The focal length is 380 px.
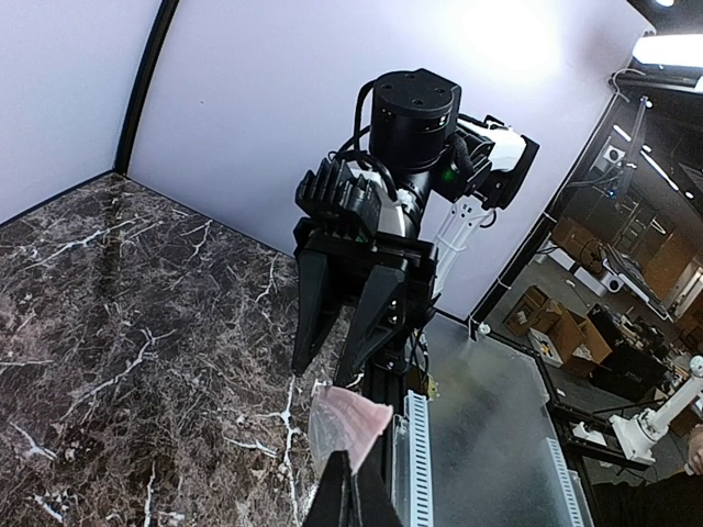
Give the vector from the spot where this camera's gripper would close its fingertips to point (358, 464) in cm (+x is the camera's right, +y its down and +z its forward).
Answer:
(0.1, -0.6, -1.1)

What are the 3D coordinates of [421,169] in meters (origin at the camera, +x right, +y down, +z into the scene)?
(0.059, -0.071, 0.272)

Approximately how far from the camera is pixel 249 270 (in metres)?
0.74

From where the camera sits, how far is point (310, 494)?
1.328 ft

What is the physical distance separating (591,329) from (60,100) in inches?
154.85

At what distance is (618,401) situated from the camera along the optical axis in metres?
2.88

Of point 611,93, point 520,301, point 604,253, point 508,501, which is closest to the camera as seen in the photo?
point 508,501

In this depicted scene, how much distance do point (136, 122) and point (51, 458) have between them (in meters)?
0.80

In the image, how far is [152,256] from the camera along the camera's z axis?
0.63 m

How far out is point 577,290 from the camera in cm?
373.3

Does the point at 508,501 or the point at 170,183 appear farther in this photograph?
the point at 170,183

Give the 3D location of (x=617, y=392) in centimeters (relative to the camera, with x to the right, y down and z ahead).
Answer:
(276.8, 127.9, 293.7)

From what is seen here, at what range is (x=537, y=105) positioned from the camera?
0.69m

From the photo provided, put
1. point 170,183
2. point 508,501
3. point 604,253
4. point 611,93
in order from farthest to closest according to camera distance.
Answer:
point 170,183 → point 604,253 → point 611,93 → point 508,501

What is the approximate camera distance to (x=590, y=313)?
3.25 meters

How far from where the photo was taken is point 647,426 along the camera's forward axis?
2.335ft

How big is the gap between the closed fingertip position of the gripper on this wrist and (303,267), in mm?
164

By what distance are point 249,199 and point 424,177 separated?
650 millimetres

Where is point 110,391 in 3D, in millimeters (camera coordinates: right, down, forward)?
(-287, 156, 388)

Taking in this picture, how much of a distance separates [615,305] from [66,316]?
4487mm

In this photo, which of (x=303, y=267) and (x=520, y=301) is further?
(x=520, y=301)

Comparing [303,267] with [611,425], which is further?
[611,425]

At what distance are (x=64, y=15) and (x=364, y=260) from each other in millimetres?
667

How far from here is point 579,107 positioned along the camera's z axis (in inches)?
26.46

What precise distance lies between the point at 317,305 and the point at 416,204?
0.398ft

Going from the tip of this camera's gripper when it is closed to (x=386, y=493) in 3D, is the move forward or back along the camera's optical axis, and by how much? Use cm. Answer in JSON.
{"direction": "back", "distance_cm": 2.3}

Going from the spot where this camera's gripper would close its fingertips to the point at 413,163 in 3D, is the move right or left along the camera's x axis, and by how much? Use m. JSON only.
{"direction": "right", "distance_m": 0.050}
